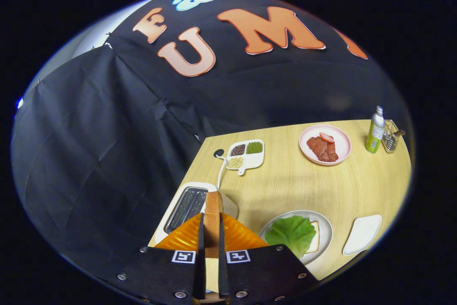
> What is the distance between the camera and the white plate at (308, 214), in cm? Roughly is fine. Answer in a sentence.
The z-distance from the camera to the white plate at (308, 214) is 26 cm.
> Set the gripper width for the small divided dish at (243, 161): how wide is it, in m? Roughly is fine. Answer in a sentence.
In reality, the small divided dish at (243, 161) is 0.16 m wide.
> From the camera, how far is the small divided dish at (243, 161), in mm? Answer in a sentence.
The camera is separated from the small divided dish at (243, 161) by 539 mm.
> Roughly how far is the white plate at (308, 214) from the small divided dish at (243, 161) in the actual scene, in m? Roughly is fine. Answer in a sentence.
The actual distance between the white plate at (308, 214) and the small divided dish at (243, 161) is close to 0.34 m.
